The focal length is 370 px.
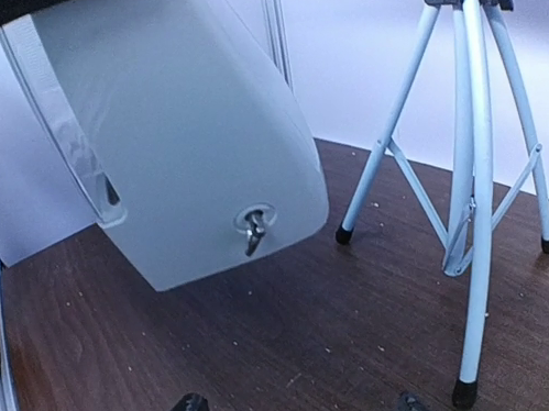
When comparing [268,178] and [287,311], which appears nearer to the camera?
[268,178]

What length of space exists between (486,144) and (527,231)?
285 mm

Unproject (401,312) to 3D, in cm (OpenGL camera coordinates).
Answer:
(12.4, -10.6, -34.4)

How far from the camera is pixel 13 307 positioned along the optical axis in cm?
43.1

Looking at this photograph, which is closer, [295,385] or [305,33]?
[295,385]

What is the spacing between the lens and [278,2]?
0.784m

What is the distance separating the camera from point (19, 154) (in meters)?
0.552

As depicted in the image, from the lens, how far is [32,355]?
347 mm

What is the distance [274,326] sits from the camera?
35.6cm

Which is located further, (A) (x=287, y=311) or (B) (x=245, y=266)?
(B) (x=245, y=266)

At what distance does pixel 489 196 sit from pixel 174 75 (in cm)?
20.8

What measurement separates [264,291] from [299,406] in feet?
0.505

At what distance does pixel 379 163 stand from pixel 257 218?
0.789 ft

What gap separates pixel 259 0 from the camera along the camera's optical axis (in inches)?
30.64

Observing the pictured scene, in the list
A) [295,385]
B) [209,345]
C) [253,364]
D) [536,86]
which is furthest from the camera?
[536,86]

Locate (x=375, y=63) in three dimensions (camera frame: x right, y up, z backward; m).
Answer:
(0.191, 0.273, -0.662)

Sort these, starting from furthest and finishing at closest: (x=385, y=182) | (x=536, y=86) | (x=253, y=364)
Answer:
(x=385, y=182) > (x=536, y=86) > (x=253, y=364)

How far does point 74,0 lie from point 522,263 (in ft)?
1.507

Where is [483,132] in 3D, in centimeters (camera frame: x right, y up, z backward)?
(13.7, 4.9, -21.6)

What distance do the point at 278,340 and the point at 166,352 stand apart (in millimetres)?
113

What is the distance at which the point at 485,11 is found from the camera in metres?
0.238

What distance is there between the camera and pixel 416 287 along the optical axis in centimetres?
37.1

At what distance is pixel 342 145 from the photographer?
2.525 ft
